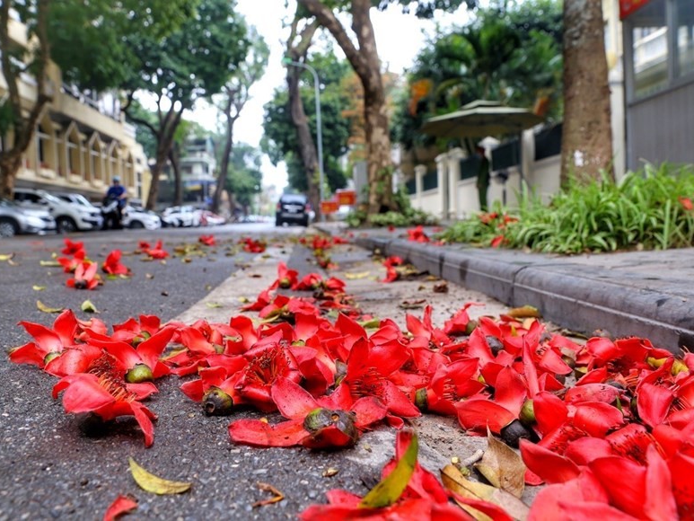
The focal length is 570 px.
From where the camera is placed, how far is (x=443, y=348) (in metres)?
1.72

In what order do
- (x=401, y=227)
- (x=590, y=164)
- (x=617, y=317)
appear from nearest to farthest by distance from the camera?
(x=617, y=317)
(x=590, y=164)
(x=401, y=227)

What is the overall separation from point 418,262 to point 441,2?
967cm

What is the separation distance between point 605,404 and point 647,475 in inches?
15.5

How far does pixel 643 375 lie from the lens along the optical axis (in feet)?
4.61

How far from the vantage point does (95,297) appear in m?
3.17

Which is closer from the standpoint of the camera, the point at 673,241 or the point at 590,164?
the point at 673,241

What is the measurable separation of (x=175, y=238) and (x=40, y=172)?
651 inches

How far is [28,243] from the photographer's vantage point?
30.4 feet

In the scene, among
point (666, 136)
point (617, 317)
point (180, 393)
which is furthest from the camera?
point (666, 136)

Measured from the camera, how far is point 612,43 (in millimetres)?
19170

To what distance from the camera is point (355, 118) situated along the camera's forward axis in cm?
3315

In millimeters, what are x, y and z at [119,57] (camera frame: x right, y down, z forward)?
(-7016, -6279, 17506)

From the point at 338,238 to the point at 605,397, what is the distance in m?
8.24

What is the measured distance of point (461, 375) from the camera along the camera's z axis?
1.40m

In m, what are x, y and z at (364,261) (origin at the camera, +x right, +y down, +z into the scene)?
(0.20, 0.02, 6.32)

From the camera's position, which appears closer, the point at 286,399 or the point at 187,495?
the point at 187,495

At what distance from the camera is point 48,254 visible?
6.38 meters

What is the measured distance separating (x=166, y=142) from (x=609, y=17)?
61.5 ft

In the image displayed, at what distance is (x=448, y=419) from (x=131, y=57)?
64.0ft

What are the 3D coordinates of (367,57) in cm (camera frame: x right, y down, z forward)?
(36, -359, 1019)

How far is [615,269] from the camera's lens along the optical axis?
2822 mm

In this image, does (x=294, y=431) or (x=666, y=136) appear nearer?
(x=294, y=431)
